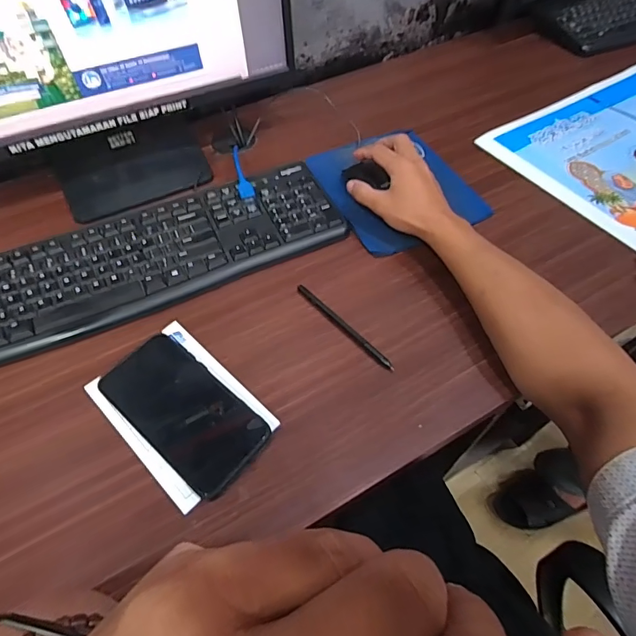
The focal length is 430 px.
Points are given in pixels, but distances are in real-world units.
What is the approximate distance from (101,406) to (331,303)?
0.246m

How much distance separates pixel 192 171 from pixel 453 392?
1.469 feet

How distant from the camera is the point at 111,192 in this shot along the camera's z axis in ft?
1.859

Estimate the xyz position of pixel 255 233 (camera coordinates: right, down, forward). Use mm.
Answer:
(-74, -99, 502)

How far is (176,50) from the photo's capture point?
0.509 meters

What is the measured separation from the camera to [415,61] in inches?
28.74

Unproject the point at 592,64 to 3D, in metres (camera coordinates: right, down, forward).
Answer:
(0.472, -0.435, 0.731)

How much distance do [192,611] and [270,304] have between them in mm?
399

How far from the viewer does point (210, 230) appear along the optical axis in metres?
0.507

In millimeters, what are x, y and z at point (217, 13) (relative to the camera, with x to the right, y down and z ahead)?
(-118, -357, 499)

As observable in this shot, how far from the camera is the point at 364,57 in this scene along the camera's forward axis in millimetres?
781

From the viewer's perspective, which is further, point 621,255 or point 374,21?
point 374,21

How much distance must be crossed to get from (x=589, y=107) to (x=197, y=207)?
62.4cm

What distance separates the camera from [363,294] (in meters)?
0.468

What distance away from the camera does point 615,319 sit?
0.495 metres

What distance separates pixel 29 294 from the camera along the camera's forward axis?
45.6 cm

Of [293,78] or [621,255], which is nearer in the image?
[621,255]

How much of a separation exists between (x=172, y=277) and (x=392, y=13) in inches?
25.08

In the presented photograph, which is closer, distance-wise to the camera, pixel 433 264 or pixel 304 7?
pixel 433 264

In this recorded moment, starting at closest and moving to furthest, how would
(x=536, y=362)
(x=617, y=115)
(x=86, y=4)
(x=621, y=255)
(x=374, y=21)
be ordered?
1. (x=536, y=362)
2. (x=86, y=4)
3. (x=621, y=255)
4. (x=617, y=115)
5. (x=374, y=21)

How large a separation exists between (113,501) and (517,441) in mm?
1067

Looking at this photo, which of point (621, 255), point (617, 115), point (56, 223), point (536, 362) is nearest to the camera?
point (536, 362)

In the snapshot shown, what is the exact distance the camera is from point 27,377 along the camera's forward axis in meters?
0.426
